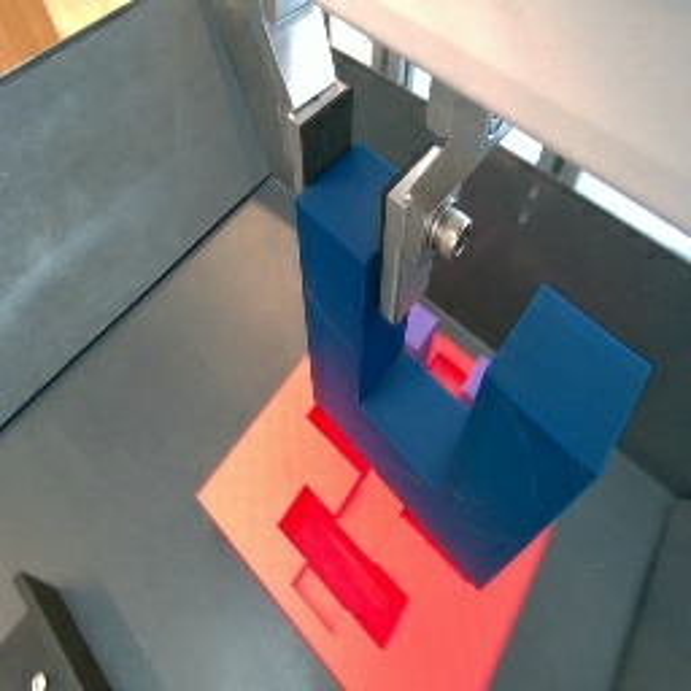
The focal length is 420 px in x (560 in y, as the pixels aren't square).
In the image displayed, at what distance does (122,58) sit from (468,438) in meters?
0.528

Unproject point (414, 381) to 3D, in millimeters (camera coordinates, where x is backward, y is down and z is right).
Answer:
(-180, 12, 33)

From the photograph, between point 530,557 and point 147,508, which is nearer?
point 530,557

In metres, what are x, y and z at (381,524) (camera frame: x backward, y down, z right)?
(-0.339, 0.109, 0.036)

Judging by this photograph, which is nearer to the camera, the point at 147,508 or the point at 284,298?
the point at 147,508

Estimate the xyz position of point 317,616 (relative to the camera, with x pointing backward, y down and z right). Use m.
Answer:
(-0.305, 0.149, -0.015)

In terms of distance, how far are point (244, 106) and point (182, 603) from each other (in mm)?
448

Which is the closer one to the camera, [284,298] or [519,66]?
[519,66]

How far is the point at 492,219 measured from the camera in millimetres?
401

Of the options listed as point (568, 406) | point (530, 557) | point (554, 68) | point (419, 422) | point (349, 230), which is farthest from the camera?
point (530, 557)

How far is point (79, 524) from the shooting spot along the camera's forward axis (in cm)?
38.3

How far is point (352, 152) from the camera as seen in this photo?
141mm

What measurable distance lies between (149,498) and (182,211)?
0.855 feet

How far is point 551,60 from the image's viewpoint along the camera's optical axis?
0.061 metres

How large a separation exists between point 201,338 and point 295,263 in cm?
13.1

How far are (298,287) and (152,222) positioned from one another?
0.183 metres

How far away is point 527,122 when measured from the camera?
0.067 meters

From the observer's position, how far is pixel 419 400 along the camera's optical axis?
0.176 metres

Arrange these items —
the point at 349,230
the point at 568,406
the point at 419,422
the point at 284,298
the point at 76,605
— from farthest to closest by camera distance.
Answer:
1. the point at 284,298
2. the point at 76,605
3. the point at 419,422
4. the point at 349,230
5. the point at 568,406

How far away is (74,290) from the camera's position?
0.455 m

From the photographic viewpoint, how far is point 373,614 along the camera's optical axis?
0.342 meters

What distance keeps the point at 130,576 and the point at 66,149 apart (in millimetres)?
342

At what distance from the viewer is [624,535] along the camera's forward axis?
377 mm
